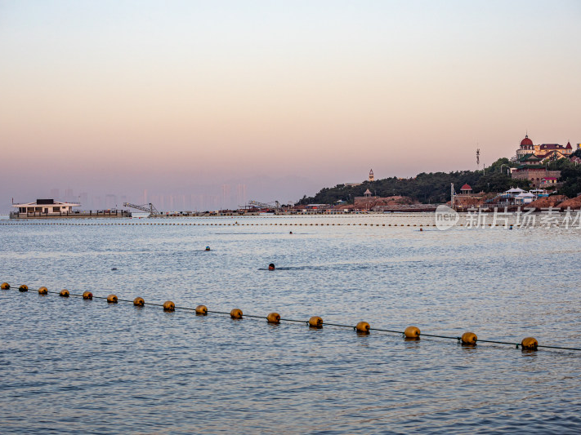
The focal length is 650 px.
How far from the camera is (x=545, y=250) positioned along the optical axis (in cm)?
6014

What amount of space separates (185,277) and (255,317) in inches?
684

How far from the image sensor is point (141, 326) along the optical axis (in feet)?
77.2

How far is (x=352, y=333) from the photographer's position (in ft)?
70.4

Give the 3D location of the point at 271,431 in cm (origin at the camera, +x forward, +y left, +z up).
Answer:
(1226, 36, -407)

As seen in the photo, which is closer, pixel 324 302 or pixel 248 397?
pixel 248 397

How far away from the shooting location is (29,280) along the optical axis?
135 ft

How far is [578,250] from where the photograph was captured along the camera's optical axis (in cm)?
5880

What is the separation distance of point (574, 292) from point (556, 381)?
55.3 feet

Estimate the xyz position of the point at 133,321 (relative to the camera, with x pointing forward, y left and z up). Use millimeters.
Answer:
(24645, 5990, -3995)

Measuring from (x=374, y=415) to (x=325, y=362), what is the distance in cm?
452

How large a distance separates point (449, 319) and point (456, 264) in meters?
24.5

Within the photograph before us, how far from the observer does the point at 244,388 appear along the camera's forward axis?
15.2 meters

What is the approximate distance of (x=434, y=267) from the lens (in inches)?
1795

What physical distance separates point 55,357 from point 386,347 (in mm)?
9657

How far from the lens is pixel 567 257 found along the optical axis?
52.0m

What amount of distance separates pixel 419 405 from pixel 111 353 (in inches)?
375

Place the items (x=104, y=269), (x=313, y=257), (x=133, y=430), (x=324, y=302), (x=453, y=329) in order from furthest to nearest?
1. (x=313, y=257)
2. (x=104, y=269)
3. (x=324, y=302)
4. (x=453, y=329)
5. (x=133, y=430)

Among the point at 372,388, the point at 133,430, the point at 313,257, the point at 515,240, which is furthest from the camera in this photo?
the point at 515,240

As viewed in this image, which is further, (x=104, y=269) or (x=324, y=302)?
(x=104, y=269)

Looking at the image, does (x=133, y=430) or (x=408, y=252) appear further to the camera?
(x=408, y=252)

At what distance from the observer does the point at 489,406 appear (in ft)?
44.5

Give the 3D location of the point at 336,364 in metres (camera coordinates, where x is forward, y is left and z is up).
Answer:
(17.39, -1.23, -3.96)
